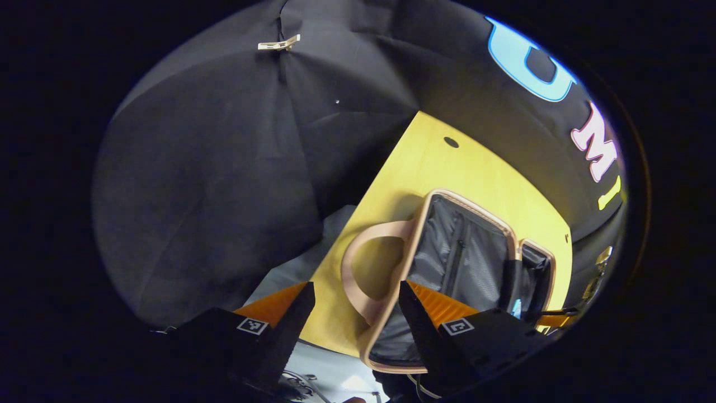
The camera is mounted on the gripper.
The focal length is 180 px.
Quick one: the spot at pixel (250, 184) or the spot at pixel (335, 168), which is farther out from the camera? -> the spot at pixel (335, 168)
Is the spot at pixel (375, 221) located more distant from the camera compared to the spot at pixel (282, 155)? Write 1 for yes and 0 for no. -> 0
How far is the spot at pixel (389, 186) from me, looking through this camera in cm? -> 36.7 centimetres
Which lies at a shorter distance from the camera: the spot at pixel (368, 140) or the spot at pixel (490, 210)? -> the spot at pixel (490, 210)
